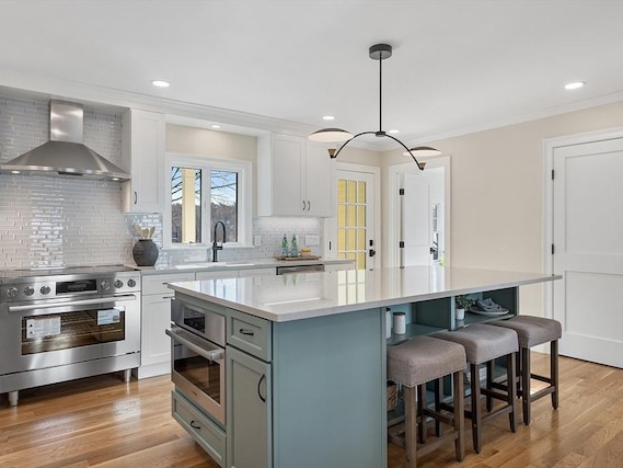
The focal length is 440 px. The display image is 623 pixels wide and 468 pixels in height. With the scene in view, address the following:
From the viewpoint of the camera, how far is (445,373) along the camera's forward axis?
7.23 feet

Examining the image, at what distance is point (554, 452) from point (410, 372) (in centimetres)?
110

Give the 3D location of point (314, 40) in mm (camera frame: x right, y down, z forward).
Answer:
(23, -1265, 2878)

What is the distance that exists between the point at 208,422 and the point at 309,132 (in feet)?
12.4

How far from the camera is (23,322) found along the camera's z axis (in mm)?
3258

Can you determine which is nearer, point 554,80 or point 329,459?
point 329,459

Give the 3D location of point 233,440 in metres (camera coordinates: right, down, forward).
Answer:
(-0.36, 0.95, 2.05)

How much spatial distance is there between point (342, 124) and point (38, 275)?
336 centimetres

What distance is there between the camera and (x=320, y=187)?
5.39m

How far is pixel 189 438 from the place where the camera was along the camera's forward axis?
2.67 meters

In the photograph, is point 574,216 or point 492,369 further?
point 574,216

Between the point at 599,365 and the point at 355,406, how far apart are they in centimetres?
317

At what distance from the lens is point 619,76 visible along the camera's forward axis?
3.45m

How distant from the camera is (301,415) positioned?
185cm

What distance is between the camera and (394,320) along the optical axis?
2.60 meters

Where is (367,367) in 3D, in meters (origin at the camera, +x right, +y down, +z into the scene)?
(0.26, 0.63, 2.07)

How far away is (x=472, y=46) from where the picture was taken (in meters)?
2.96

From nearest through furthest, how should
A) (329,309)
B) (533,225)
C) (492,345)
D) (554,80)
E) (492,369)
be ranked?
(329,309) < (492,345) < (492,369) < (554,80) < (533,225)

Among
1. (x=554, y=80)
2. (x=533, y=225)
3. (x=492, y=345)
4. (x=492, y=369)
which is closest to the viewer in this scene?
(x=492, y=345)

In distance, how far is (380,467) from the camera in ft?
6.95

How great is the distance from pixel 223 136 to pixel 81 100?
1522 mm

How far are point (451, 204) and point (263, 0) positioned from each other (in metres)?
3.65

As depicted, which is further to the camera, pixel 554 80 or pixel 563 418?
pixel 554 80
